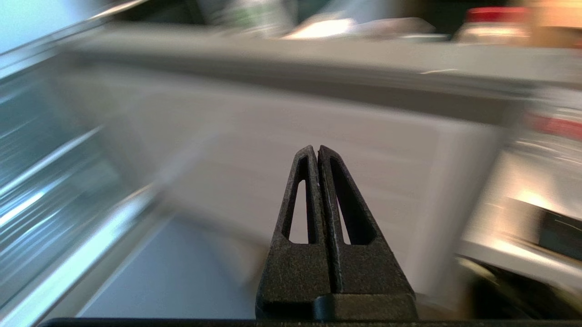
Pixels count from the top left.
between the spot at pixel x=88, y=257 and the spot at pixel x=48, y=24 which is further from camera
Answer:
the spot at pixel x=88, y=257
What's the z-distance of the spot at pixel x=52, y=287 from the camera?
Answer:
approx. 564 mm
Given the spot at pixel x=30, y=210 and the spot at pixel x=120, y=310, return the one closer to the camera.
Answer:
the spot at pixel x=30, y=210
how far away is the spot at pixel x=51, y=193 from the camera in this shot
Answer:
approx. 560 mm
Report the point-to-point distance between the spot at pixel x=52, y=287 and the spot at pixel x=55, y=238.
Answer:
approx. 92 mm
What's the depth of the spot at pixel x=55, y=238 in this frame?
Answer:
approx. 574 mm
